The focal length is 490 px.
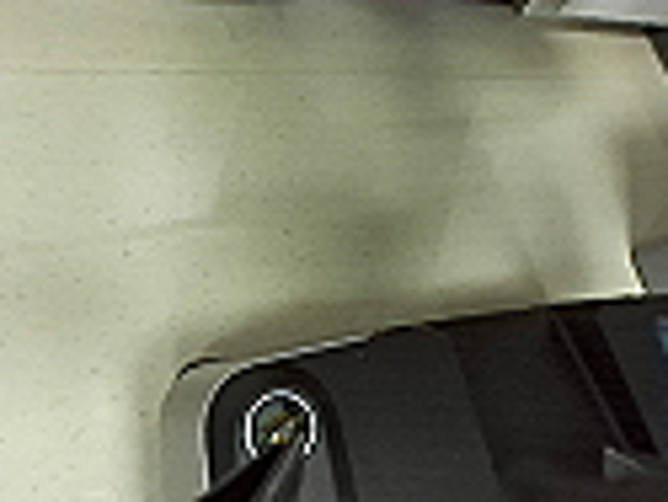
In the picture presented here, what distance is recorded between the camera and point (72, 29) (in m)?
0.740

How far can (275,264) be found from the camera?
2.337ft

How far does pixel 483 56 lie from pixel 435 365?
0.847 meters

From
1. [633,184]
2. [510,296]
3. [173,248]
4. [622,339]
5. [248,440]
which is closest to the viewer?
[248,440]

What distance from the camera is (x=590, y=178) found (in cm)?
102.8

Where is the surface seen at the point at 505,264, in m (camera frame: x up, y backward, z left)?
(-0.024, -0.859, -0.310)

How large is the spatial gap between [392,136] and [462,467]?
61.9cm

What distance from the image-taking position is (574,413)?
1.591 ft

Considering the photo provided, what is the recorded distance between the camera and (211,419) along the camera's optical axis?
35.3 centimetres

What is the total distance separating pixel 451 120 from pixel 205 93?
0.461 meters

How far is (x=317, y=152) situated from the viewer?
2.652ft

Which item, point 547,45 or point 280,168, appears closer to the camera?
point 280,168

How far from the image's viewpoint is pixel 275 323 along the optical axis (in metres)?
0.680

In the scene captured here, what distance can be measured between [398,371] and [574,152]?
85.2cm

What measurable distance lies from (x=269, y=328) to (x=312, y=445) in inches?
12.80

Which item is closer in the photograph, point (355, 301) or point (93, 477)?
point (93, 477)

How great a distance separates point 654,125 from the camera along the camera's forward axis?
1.187 metres

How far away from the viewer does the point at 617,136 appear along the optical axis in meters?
1.114

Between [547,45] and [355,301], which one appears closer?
[355,301]

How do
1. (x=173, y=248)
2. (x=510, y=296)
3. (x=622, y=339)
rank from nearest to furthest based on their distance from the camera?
1. (x=622, y=339)
2. (x=173, y=248)
3. (x=510, y=296)

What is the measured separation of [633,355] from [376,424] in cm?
30.8

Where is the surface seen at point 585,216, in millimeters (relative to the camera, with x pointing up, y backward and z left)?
(73, -979, -525)

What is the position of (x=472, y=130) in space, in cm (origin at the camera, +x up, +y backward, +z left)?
(24.0, -94.9, -27.7)
